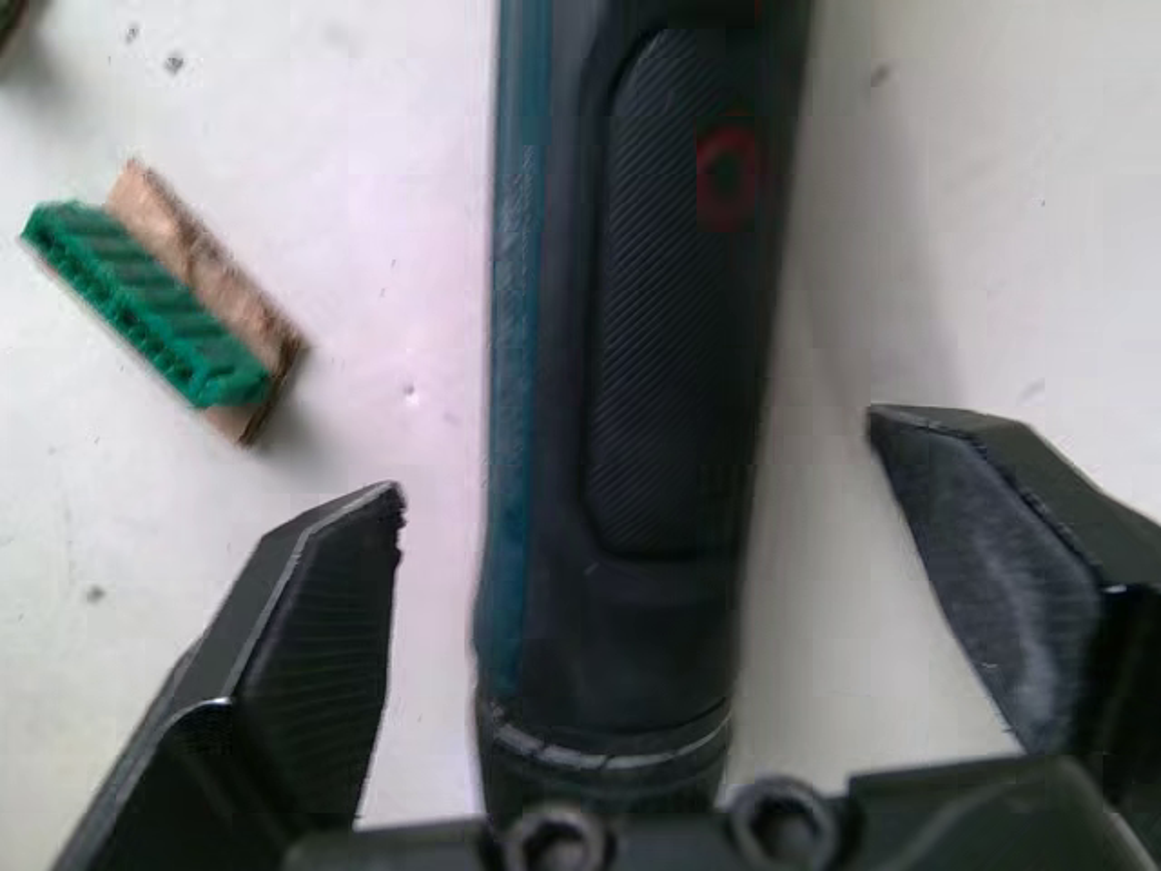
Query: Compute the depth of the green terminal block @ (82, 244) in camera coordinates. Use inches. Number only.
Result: 4
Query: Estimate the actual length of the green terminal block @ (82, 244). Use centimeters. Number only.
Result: 4
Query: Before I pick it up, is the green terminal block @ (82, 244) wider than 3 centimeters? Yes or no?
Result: No.
